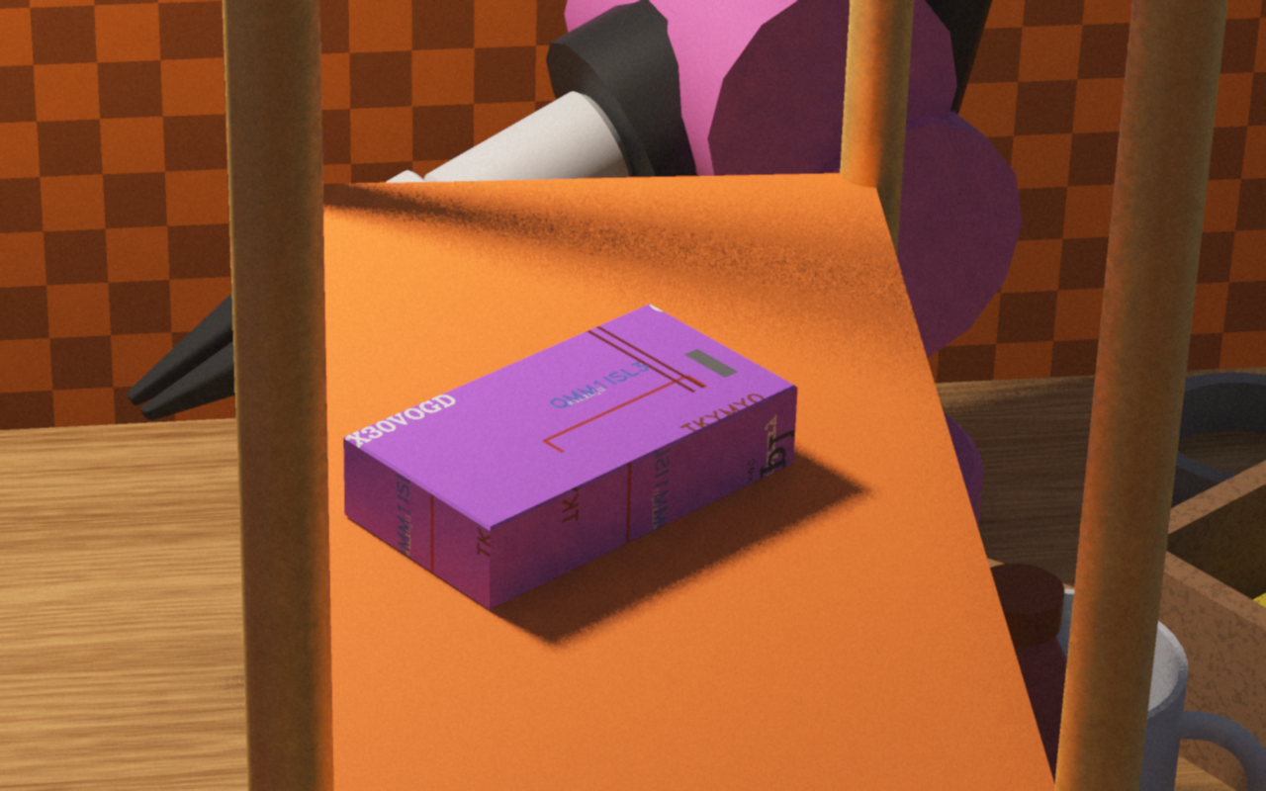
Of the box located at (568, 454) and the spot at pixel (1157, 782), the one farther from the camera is the spot at pixel (1157, 782).
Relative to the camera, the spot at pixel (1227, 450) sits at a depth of 6 feet.
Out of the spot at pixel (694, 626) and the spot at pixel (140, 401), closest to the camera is the spot at pixel (694, 626).
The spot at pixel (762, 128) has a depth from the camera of 5 feet.
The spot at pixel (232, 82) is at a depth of 3 feet.
